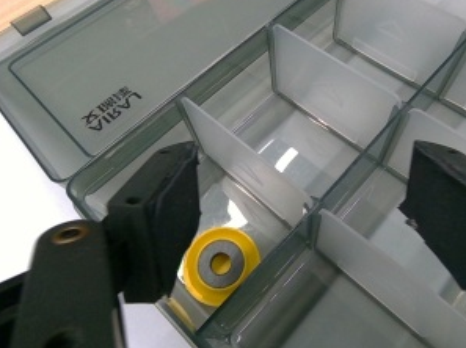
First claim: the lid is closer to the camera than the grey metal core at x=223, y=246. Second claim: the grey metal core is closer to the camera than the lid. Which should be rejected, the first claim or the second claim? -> the first claim
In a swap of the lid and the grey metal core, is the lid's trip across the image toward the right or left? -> right
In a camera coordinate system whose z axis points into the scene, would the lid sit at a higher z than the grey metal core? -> yes
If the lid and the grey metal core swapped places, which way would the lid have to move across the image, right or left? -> right
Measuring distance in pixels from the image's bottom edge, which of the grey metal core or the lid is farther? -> the lid
